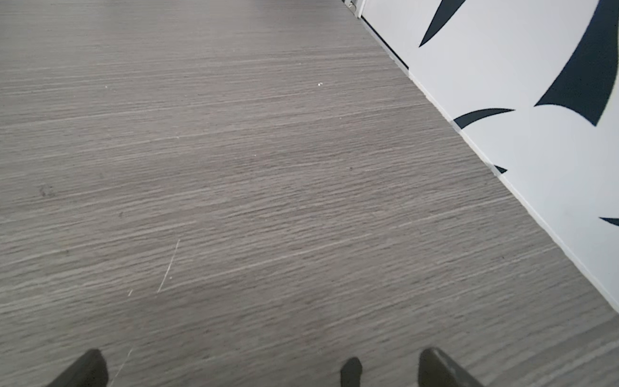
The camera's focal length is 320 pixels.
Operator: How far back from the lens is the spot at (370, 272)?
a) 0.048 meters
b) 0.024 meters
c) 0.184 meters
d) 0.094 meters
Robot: c
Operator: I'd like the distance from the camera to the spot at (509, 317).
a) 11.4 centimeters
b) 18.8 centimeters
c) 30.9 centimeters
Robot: b
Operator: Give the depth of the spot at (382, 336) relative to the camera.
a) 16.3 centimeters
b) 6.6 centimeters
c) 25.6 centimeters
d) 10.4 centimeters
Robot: a
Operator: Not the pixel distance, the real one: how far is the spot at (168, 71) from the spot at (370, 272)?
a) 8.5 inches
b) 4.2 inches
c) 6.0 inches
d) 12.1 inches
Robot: a
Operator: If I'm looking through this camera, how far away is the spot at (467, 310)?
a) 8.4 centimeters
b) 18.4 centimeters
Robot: b
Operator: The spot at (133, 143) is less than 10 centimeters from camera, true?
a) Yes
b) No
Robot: b
